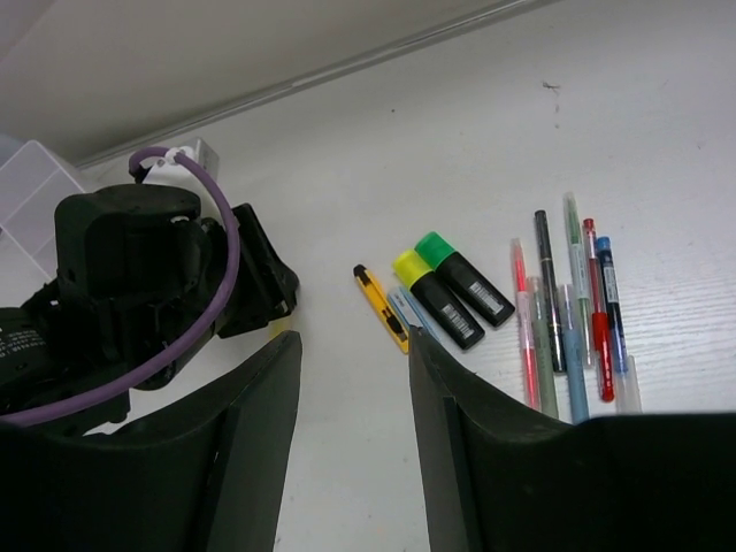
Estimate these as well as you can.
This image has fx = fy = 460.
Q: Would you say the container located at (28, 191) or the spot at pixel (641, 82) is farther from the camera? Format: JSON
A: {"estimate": "container located at (28, 191)"}
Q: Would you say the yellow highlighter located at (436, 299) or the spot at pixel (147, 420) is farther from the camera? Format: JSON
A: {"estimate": "yellow highlighter located at (436, 299)"}
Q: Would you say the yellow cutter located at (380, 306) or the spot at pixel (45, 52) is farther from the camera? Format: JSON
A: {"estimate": "spot at pixel (45, 52)"}
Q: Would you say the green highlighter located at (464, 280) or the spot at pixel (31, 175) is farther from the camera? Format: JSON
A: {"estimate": "spot at pixel (31, 175)"}
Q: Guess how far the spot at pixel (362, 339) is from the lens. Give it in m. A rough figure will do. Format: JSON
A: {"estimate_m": 0.42}
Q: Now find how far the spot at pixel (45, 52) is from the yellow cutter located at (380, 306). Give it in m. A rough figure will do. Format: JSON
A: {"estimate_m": 0.57}
